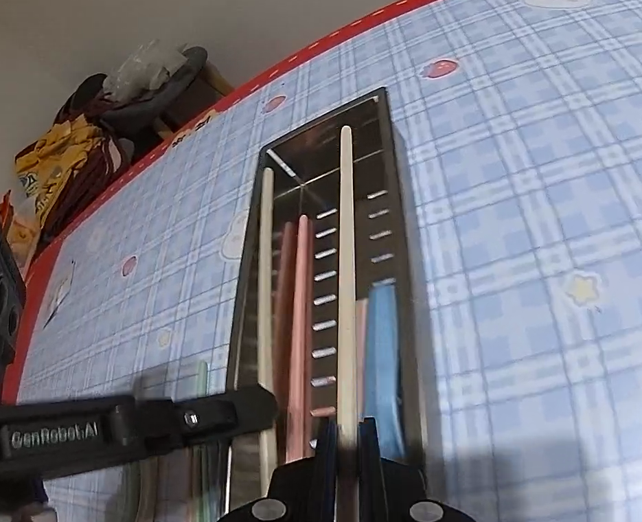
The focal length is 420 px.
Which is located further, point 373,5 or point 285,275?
point 373,5

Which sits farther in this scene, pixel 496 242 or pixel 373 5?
pixel 373 5

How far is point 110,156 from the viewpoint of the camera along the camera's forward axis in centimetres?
86.8

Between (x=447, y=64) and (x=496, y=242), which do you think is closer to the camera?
(x=496, y=242)

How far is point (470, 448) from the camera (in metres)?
0.15

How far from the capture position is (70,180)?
0.81 m

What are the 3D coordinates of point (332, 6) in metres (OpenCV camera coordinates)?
(0.022, -0.719, 1.031)

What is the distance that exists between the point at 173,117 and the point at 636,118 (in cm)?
123.0

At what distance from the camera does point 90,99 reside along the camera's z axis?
3.323ft

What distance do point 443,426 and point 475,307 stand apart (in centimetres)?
5.6

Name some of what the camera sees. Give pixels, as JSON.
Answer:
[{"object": "tray", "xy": [402, 207]}]

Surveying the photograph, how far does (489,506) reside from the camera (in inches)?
5.22

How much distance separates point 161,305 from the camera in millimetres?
339

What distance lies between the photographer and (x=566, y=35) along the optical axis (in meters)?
0.24

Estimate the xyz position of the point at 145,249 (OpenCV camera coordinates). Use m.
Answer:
(-0.181, -0.016, 0.413)

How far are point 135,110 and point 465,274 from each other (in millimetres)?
1002

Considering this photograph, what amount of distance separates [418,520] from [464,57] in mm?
311

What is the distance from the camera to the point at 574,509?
0.11 m
